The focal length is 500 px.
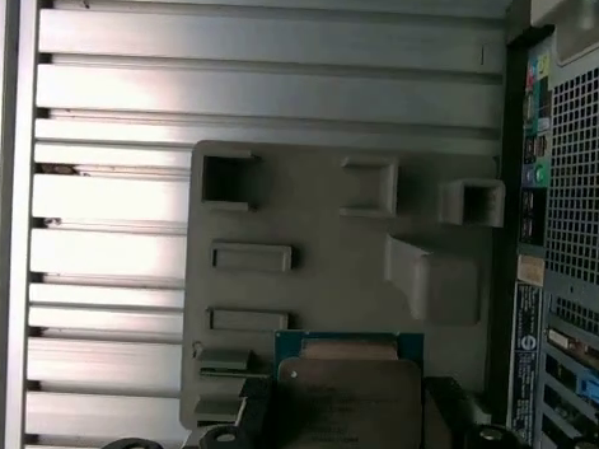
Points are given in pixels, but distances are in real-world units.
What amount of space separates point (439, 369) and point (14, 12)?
39.9cm

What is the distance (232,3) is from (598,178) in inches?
10.41

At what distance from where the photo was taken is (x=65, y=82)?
362mm

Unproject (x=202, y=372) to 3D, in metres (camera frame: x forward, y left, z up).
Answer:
(0.340, 0.064, -0.098)

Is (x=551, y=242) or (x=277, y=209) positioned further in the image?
(x=277, y=209)

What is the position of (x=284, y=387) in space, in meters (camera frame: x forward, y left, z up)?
(0.147, 0.004, -0.047)

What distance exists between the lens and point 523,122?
33.2 centimetres

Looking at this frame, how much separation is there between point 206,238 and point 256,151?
7.0cm

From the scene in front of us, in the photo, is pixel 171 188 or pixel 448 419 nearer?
pixel 448 419

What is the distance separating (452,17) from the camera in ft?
1.146

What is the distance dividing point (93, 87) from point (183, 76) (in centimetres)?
6.6

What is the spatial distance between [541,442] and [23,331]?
374 millimetres

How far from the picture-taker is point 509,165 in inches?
13.35

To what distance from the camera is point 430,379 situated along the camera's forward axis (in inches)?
5.85

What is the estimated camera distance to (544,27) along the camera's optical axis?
11.54 inches

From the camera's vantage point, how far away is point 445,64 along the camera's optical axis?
35.1cm

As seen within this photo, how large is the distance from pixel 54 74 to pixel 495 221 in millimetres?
323

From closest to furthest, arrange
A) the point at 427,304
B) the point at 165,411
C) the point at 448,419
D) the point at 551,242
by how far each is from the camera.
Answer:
the point at 448,419 < the point at 427,304 < the point at 551,242 < the point at 165,411

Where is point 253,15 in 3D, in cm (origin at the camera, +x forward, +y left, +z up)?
(35.5, 3.3, 15.0)

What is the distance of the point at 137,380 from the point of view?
1.227ft

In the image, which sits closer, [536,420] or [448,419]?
[448,419]

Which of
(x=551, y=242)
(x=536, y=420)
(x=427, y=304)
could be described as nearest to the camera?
(x=427, y=304)

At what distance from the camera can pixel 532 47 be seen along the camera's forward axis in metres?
0.324
